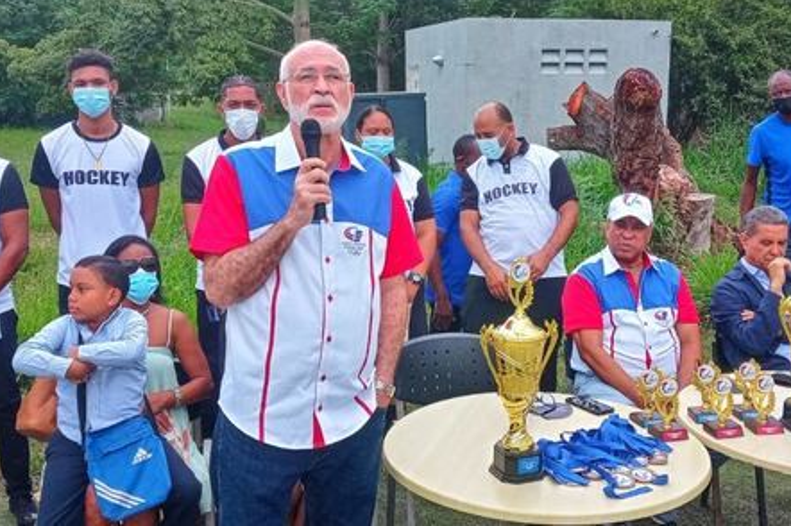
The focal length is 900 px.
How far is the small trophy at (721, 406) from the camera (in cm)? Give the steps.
Endpoints: (718, 376), (733, 438)
True span: about 20.5 cm
Span in the image = sqrt((733 - 718)^2 + (438 - 376)^2) = 64 px
Depth = focal length * true span / span in the image = 900 * 20.5 / 64 = 288.3 cm
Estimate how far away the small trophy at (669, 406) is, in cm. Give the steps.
Endpoints: (660, 376), (672, 441)
True span: about 20.7 cm
Span in the image = sqrt((672 - 660)^2 + (441 - 376)^2) = 66 px
Depth = focal length * true span / span in the image = 900 * 20.7 / 66 = 282.3 cm
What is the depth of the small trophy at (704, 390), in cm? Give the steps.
Endpoints: (705, 363), (701, 424)
True span: about 19.8 cm
Span in the image = sqrt((705 - 701)^2 + (424 - 363)^2) = 61 px
Depth = focal length * true span / span in the image = 900 * 19.8 / 61 = 292.1 cm
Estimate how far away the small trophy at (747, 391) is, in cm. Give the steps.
Endpoints: (751, 359), (743, 421)
True span: about 20.3 cm
Span in the image = sqrt((751 - 743)^2 + (421 - 359)^2) = 63 px
Depth = focal length * true span / span in the image = 900 * 20.3 / 63 = 290.0 cm
